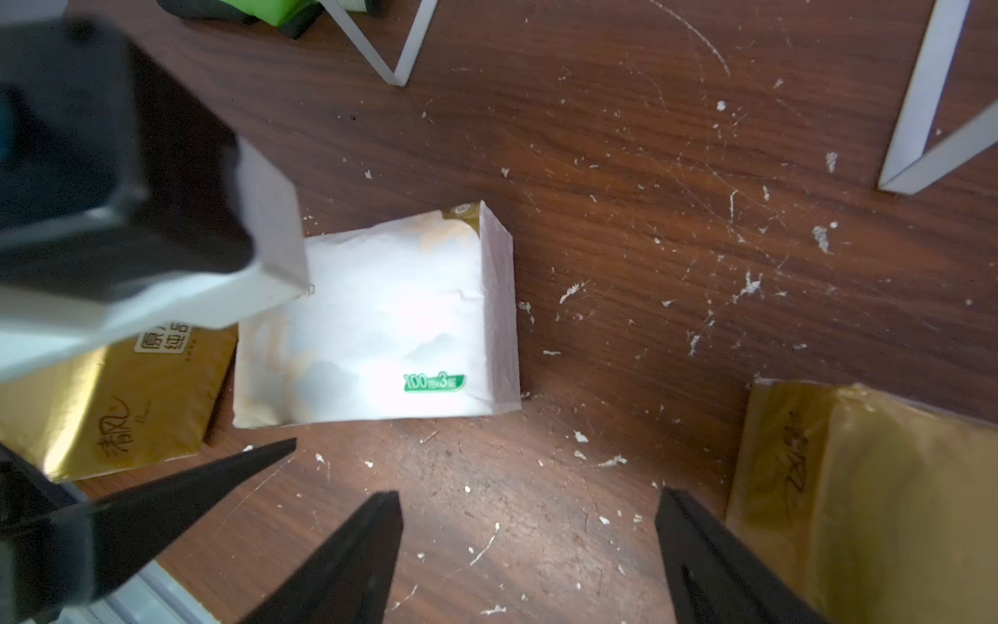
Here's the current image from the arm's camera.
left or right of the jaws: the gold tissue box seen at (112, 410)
left
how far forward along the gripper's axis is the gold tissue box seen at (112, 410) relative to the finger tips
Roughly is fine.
approx. 8 cm
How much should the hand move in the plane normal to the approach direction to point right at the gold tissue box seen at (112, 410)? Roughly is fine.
23 cm to the left, then 4 cm down
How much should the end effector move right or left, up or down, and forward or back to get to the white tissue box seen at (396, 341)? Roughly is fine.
6 cm to the left, then 1 cm up, then 7 cm forward
